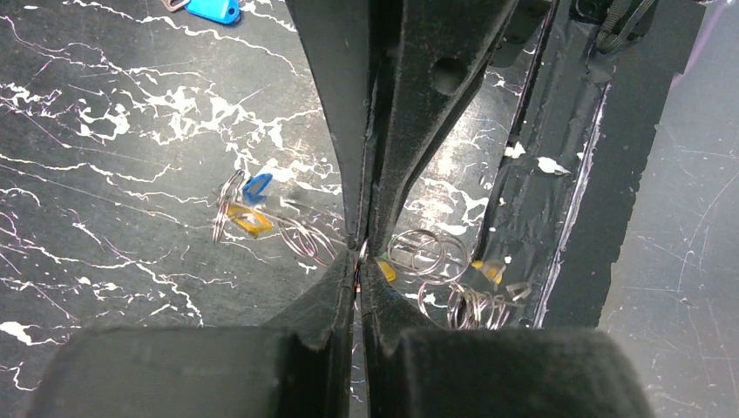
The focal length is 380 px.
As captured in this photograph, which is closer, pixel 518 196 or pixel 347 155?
pixel 347 155

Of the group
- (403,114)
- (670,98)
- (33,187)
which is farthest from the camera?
(670,98)

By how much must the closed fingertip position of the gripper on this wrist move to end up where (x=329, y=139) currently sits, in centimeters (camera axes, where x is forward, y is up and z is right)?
(16.9, 7.9, -2.5)

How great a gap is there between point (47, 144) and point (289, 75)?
208 mm

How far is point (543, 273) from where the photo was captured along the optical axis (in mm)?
330

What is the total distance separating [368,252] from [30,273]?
327 millimetres

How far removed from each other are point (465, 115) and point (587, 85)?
11.5 cm

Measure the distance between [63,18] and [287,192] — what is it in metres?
0.233

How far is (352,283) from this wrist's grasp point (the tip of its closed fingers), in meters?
0.042

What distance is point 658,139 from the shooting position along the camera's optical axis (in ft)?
1.092

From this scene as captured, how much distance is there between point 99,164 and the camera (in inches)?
12.17

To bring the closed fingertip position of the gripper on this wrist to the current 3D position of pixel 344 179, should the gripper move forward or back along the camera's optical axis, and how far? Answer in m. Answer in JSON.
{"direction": "back", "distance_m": 0.033}

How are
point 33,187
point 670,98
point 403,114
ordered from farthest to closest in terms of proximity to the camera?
1. point 670,98
2. point 33,187
3. point 403,114

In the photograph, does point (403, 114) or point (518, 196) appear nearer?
point (403, 114)

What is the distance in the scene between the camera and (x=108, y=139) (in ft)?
1.015

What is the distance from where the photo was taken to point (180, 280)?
314mm

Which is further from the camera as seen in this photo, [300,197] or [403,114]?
[300,197]

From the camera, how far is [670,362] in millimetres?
337

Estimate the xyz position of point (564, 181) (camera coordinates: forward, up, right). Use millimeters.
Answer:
(331, 27, 178)

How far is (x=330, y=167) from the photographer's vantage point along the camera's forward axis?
0.319m

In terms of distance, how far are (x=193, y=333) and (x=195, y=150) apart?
31.3cm

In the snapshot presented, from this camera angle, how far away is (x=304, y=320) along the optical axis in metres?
0.079

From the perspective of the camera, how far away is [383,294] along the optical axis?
0.315 feet

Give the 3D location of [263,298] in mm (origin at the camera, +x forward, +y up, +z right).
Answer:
(317, -72, -83)

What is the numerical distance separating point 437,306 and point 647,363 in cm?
20.0

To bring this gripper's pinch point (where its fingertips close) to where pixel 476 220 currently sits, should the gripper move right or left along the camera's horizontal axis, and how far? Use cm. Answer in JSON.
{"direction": "right", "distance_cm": 10.1}

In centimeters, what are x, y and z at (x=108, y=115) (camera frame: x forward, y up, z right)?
(30.9, 8.1, -21.1)
